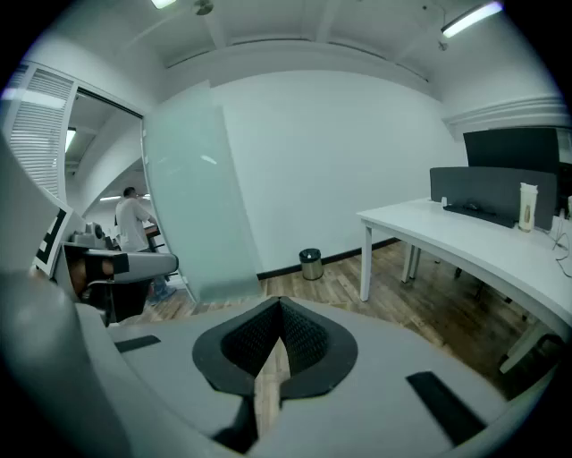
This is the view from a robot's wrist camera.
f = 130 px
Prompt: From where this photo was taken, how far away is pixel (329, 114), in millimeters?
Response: Approx. 1244 mm

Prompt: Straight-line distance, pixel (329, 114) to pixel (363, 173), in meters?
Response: Approx. 0.821 m

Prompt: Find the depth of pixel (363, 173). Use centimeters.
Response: Approx. 144.3 cm

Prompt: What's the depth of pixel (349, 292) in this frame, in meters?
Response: Approx. 1.131 m

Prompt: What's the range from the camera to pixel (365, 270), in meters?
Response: Approx. 0.896 m

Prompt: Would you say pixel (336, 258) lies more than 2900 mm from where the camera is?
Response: Nope

